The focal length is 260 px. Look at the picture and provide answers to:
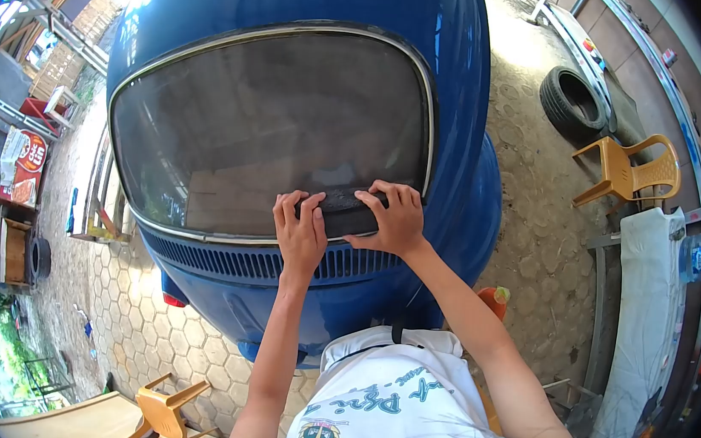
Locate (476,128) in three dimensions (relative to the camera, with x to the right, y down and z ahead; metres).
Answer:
(0.273, -0.196, 0.496)

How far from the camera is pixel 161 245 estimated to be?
548mm

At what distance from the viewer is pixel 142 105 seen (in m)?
0.552

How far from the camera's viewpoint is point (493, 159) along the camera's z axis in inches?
31.06

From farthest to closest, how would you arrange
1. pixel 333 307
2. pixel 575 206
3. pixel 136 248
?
pixel 136 248 > pixel 575 206 > pixel 333 307

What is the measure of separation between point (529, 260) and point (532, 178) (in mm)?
569

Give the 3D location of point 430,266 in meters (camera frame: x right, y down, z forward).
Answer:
(0.139, 0.081, 0.433)

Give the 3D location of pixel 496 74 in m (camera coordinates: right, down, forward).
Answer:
(1.177, -1.155, 1.621)

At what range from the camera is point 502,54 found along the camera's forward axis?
5.328 feet

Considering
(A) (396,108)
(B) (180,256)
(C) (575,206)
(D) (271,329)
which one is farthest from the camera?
(C) (575,206)

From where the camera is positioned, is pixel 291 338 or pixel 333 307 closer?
pixel 291 338

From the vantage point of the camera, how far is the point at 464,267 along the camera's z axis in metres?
0.838

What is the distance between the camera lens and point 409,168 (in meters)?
0.486

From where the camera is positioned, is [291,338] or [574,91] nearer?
[291,338]

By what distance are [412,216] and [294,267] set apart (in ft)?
0.700

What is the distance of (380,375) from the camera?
1.134ft

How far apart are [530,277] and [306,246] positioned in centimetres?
155.8

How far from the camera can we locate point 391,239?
442 millimetres

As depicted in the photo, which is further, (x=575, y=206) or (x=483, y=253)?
(x=575, y=206)

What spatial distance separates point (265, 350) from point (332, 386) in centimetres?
12.6

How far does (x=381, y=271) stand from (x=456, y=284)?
194 millimetres

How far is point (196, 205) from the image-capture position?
2.616 feet

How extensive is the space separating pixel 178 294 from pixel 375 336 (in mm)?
867
